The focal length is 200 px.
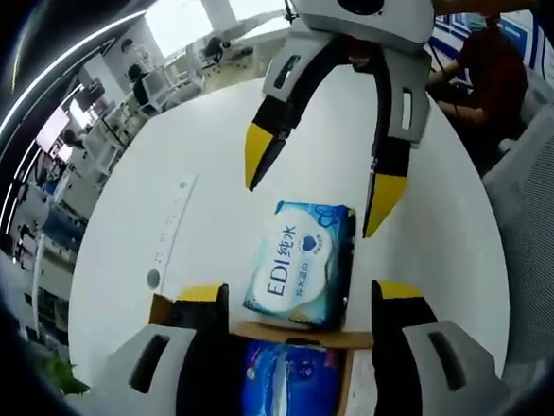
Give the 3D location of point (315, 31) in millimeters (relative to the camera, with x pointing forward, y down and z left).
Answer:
(89, -112, -21)

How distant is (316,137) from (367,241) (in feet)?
0.736

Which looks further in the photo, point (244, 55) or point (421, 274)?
point (244, 55)

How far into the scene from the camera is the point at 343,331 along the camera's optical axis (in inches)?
7.65

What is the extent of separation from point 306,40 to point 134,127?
4054 mm

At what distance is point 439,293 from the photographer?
173mm

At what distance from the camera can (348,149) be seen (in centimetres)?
32.8

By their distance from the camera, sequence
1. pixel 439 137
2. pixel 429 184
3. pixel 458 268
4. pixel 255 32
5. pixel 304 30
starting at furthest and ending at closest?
pixel 255 32 > pixel 439 137 > pixel 429 184 > pixel 458 268 > pixel 304 30

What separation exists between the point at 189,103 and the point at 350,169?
739 mm

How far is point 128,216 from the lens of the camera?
1.443 ft

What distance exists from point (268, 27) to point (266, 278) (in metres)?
2.581

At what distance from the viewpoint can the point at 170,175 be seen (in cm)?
45.7

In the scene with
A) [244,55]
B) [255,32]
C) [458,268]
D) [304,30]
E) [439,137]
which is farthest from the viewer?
[244,55]

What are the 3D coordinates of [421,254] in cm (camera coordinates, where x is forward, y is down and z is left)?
(20.7, 6.5, -18.5)

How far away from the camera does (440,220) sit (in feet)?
0.708

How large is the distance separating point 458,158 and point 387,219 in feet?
0.682

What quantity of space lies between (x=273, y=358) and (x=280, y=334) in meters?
0.031

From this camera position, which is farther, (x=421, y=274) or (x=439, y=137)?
(x=439, y=137)

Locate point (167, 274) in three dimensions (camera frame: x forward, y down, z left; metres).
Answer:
(0.309, 0.121, 0.199)

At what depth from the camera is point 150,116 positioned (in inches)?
81.08

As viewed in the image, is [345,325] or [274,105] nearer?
[274,105]

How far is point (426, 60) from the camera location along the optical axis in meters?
0.068

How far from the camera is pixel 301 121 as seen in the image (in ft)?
1.330
